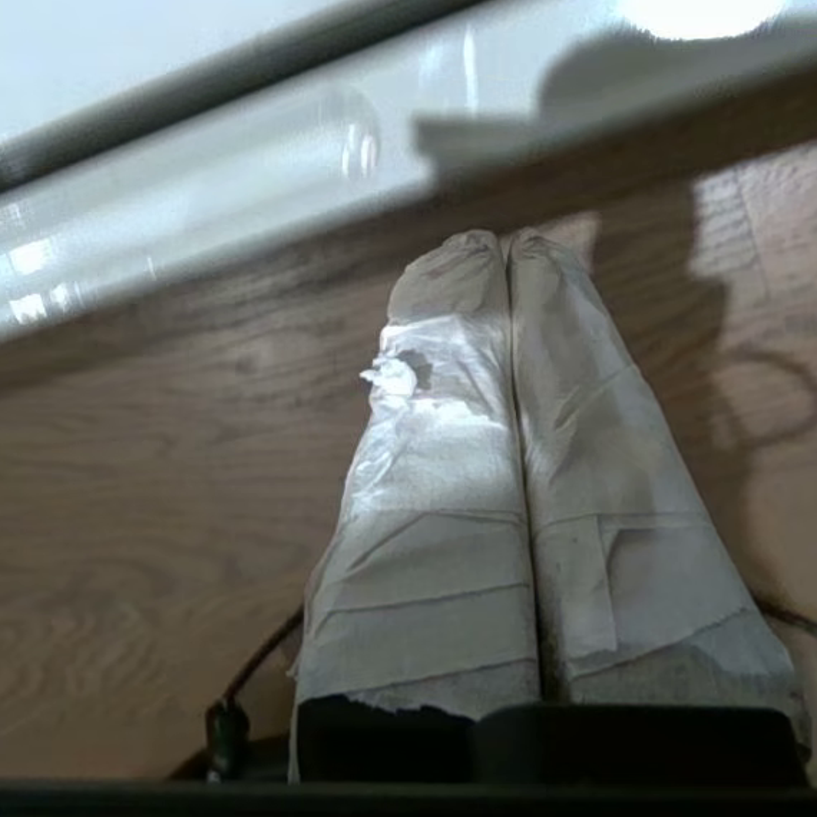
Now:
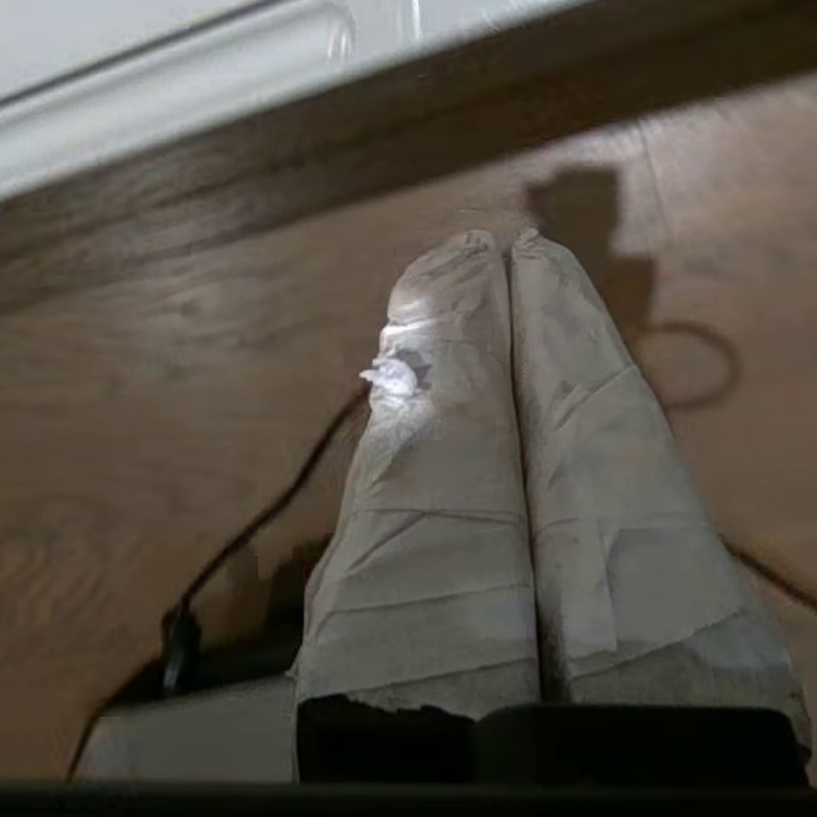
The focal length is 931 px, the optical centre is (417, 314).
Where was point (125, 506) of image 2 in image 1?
[177, 573]
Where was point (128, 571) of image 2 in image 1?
[180, 641]
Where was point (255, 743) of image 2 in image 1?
out of view
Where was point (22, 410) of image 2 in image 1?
[72, 470]
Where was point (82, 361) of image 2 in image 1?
[133, 420]
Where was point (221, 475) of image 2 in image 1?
[277, 542]
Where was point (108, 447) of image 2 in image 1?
[159, 511]
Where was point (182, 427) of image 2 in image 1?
[236, 491]
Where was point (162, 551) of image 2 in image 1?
[216, 621]
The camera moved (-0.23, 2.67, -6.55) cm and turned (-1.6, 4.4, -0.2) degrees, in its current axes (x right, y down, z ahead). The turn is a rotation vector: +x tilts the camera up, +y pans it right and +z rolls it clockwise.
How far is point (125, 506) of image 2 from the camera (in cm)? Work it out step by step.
Match in image 1: (177, 573)
Lens distortion: small
Corrected for the turn = (177, 573) rotated by (1.6, -4.4, 0.2) degrees = (100, 550)
Shift in y = 550 − 506 = 44 px
Pixels from centre = 550 − 314 = 236 px
Depth = (focal length × move down − pixels from centre × move ahead) ÷ shift = (931 × 2.67 − 236 × (-6.55)) ÷ 44 = (2485.77 − (-1545.8)) ÷ 44 = 4031.57 ÷ 44 = 91.6 cm
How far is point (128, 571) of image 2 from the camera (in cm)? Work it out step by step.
Match in image 1: (180, 641)
Lens distortion: small
Corrected for the turn = (180, 641) rotated by (1.6, -4.4, 0.2) degrees = (104, 618)
Shift in y = 618 − 571 = 47 px
Pixels from centre = 618 − 314 = 304 px
Depth = (focal length × move down − pixels from centre × move ahead) ÷ shift = (931 × 2.67 − 304 × (-6.55)) ÷ 47 = (2485.77 − (-1991.2)) ÷ 47 = 4476.97 ÷ 47 = 95.3 cm
